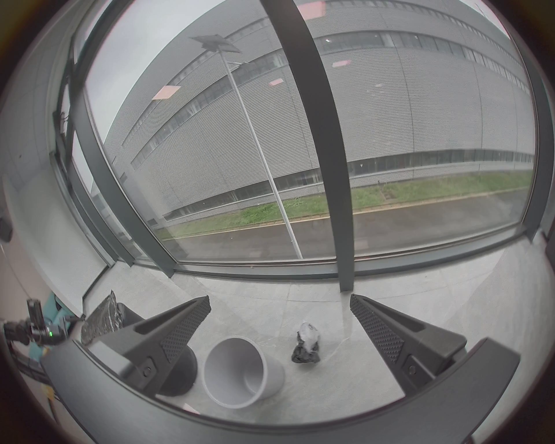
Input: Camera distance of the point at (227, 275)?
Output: About 947mm
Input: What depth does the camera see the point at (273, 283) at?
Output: About 805mm
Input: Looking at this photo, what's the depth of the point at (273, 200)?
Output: About 615mm
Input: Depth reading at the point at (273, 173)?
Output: About 543mm
